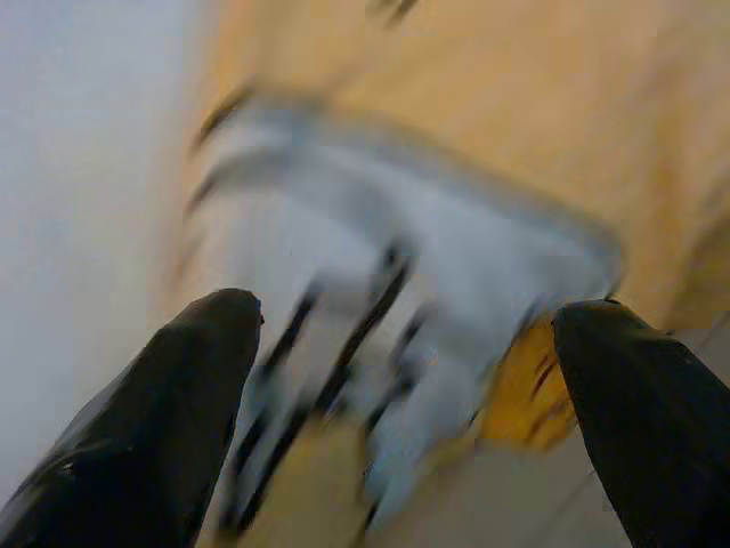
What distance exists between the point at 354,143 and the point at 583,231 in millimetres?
113

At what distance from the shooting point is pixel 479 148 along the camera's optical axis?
186 mm

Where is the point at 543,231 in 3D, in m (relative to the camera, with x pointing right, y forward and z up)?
(0.073, 0.195, 0.019)

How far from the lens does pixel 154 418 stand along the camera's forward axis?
0.199ft

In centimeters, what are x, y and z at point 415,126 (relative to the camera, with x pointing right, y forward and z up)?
(1.7, 17.6, 5.7)

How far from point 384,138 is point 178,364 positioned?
12.6 cm

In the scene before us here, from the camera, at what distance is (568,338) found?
0.10m

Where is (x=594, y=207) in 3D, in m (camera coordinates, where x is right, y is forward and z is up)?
(0.103, 0.210, 0.031)

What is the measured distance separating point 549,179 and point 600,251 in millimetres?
48

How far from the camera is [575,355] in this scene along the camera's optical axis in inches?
3.64

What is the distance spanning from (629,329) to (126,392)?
8.3cm

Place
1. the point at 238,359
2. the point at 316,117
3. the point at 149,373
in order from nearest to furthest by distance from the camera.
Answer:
the point at 149,373, the point at 238,359, the point at 316,117

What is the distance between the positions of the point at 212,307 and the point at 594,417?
7.4 cm

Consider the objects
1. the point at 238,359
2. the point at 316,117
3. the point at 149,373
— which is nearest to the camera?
the point at 149,373

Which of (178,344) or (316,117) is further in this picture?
(316,117)

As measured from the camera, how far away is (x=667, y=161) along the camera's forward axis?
23.6 centimetres

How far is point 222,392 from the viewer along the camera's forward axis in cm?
8.2

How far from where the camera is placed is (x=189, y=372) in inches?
2.73

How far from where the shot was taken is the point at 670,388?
0.07 m

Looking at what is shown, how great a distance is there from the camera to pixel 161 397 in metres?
0.06

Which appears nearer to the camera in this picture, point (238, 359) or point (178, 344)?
point (178, 344)

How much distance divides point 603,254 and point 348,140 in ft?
0.45
